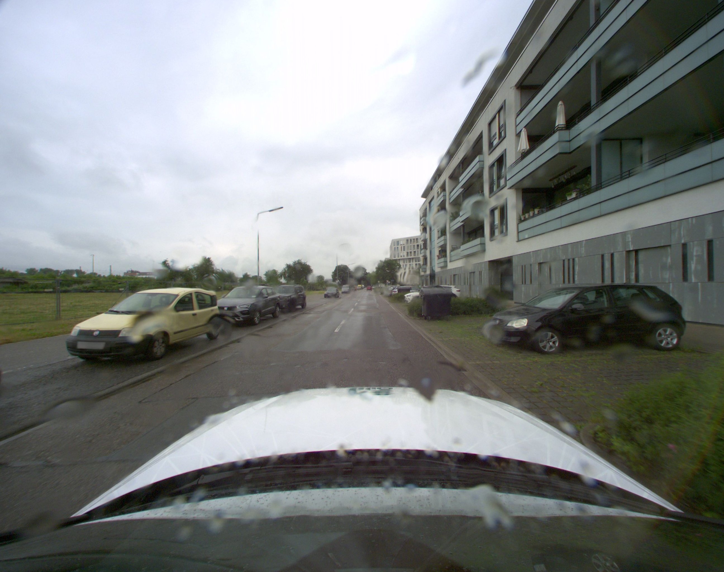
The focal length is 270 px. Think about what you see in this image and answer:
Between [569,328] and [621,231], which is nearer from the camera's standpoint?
[569,328]

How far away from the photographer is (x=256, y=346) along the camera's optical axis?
7.51m

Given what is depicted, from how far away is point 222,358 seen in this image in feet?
21.0

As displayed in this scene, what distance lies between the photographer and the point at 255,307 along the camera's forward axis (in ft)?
36.4

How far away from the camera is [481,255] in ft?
78.6

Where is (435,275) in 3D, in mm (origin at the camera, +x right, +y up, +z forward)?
(10366, 1338, 40794)

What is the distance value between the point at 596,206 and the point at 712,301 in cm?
563

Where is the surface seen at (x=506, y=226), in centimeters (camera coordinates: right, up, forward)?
(1002, 412, 1942)

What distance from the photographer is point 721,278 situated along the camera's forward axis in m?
7.67

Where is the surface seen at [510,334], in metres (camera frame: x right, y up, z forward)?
(3.22, -1.11, 6.08)

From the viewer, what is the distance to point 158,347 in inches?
235

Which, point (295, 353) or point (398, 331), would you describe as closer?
point (295, 353)

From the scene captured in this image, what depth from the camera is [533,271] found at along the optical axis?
1652 cm

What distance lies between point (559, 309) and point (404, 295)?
19.9 meters

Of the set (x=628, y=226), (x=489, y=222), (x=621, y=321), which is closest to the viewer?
(x=621, y=321)

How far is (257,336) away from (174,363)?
3399 millimetres

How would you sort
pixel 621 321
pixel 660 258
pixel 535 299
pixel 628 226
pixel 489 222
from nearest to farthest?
pixel 621 321 → pixel 535 299 → pixel 660 258 → pixel 628 226 → pixel 489 222

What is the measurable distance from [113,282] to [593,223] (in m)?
92.3

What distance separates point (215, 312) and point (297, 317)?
6.44 meters

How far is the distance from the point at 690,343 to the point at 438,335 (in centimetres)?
564

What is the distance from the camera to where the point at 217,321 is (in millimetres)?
8714

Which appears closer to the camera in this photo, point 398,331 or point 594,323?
point 594,323

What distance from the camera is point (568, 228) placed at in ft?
44.5
